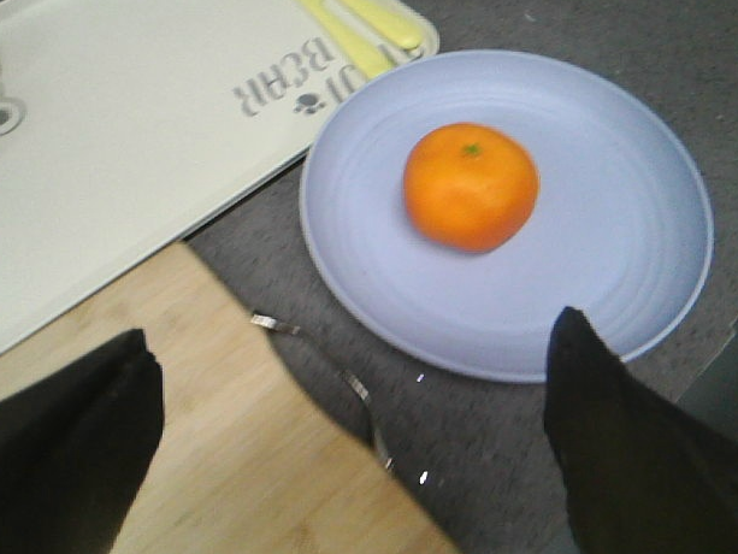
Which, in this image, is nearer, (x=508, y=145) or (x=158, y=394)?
(x=158, y=394)

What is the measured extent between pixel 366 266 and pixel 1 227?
22.4 cm

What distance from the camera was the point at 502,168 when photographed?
299mm

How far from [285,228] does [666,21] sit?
31.5cm

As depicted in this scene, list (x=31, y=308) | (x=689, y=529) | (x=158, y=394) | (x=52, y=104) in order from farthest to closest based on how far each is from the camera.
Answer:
(x=52, y=104)
(x=31, y=308)
(x=158, y=394)
(x=689, y=529)

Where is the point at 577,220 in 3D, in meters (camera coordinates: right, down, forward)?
(0.123, -0.033, 0.348)

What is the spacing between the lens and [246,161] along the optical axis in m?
0.376

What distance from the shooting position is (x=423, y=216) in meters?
0.309

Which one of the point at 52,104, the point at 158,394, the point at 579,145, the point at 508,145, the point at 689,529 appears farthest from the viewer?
the point at 52,104

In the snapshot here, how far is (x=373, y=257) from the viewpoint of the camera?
0.343 m

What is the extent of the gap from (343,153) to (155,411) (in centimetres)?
27.7

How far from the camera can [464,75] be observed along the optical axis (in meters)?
0.381

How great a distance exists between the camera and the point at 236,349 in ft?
1.007

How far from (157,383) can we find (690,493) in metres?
0.081

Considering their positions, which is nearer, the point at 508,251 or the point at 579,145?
the point at 508,251

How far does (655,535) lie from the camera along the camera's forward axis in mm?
77

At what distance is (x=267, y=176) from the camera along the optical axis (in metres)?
0.361

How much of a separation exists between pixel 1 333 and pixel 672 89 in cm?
43.9

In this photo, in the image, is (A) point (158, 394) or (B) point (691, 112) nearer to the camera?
(A) point (158, 394)

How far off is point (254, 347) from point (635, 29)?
1.144 ft

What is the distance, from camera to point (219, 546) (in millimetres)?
267

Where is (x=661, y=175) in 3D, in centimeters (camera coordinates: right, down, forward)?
(17.0, -5.9, 34.3)

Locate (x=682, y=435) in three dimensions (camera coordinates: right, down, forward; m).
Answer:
(0.039, 0.019, 0.074)
